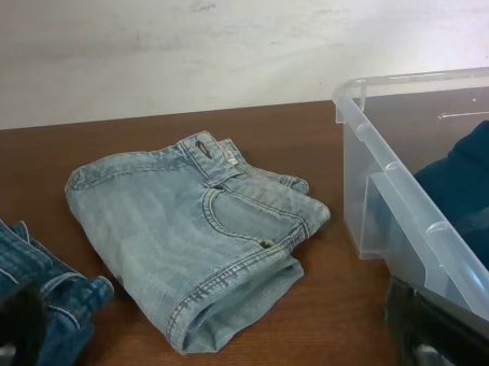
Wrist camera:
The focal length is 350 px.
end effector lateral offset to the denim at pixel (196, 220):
2 cm left
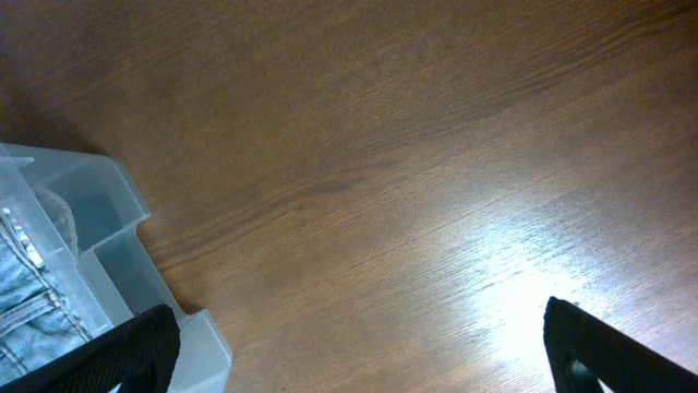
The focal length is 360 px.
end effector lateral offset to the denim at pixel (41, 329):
21 cm left
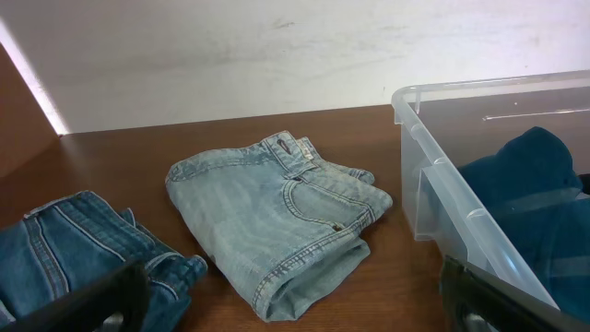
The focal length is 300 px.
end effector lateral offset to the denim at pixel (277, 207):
2 cm left
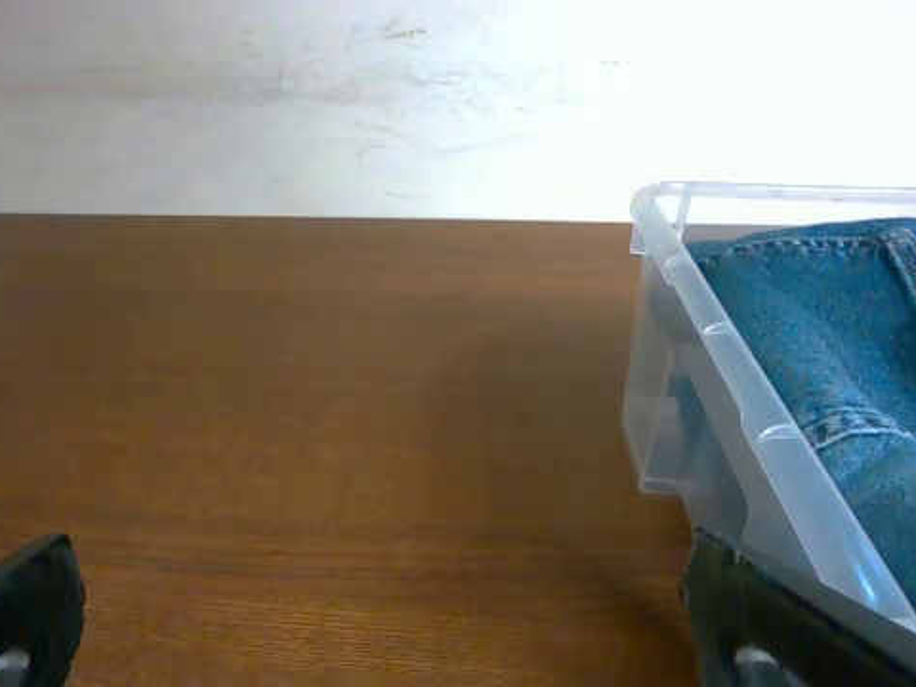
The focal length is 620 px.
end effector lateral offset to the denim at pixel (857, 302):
21 cm right
